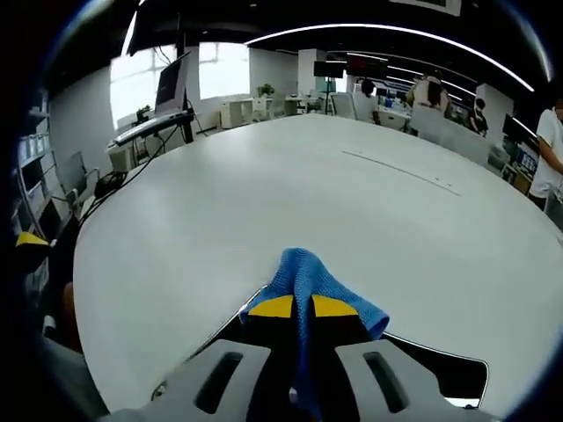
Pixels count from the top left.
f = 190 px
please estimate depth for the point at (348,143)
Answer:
47.9 cm.
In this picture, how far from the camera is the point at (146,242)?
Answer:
17.5 cm.
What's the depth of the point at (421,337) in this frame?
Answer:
9.3 cm.
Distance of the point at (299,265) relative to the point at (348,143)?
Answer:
45.1 cm.
